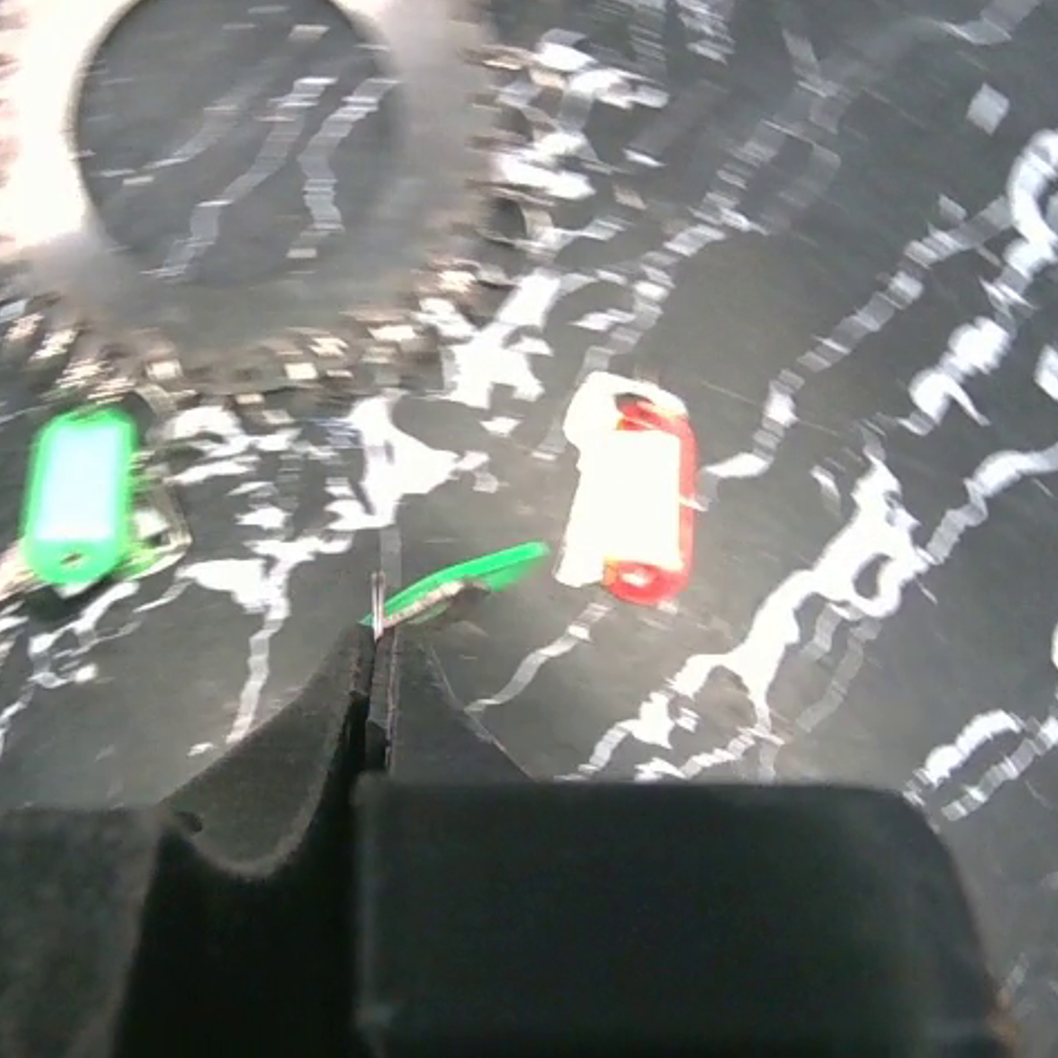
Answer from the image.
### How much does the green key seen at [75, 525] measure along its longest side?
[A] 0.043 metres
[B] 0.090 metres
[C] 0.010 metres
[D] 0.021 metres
[A]

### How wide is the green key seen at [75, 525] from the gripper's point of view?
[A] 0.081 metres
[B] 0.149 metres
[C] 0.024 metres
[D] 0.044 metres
[C]

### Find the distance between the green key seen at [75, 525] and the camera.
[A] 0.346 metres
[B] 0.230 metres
[B]

